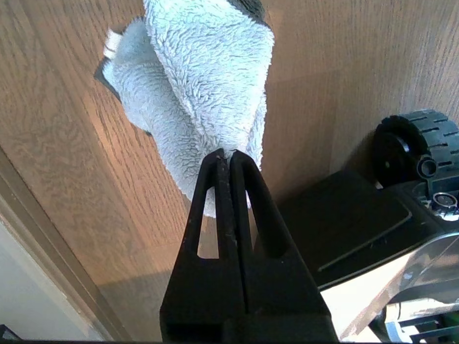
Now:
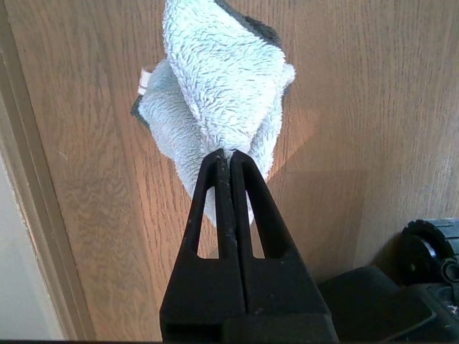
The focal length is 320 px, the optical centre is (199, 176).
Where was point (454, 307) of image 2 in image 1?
[428, 202]
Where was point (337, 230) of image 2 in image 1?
[312, 138]
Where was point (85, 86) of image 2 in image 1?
out of view
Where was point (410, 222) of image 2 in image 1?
[384, 119]
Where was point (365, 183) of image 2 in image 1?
[337, 85]
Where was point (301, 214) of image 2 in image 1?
[274, 128]
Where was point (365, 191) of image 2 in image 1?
[337, 94]
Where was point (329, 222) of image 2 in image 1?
[303, 132]
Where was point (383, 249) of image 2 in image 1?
[357, 149]
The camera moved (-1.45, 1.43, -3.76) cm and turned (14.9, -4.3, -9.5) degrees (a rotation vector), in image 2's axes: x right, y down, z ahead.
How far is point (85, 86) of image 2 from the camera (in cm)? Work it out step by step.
In image 1: out of view, so can't triangulate
Estimated depth ≈ 43.3 cm
